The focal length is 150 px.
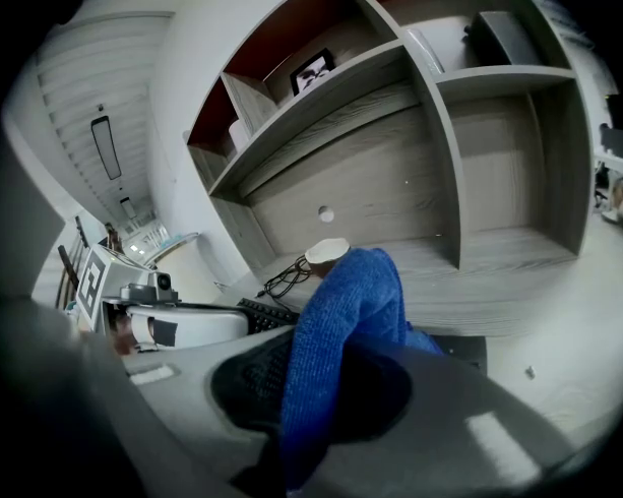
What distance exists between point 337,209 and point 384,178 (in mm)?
149

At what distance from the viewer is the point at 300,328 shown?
75mm

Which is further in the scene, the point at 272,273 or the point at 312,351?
the point at 272,273

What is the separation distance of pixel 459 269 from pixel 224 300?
636mm

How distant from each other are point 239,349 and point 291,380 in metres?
0.032

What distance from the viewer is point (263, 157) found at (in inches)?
15.17

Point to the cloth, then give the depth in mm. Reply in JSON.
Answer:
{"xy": [347, 307], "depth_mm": 78}

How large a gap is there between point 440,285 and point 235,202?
2.136 ft

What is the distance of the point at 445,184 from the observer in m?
0.205

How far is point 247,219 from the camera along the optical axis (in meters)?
0.580

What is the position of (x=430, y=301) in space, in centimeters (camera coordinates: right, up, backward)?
(17.0, -7.5, -17.8)

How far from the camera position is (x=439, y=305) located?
165 millimetres

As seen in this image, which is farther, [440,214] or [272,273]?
[272,273]

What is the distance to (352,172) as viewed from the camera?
13.32 inches

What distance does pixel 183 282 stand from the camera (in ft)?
3.045

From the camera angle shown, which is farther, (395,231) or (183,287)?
(183,287)

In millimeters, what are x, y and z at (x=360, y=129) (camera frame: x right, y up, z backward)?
(103, 258, -273)

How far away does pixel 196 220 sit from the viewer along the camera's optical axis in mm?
1190
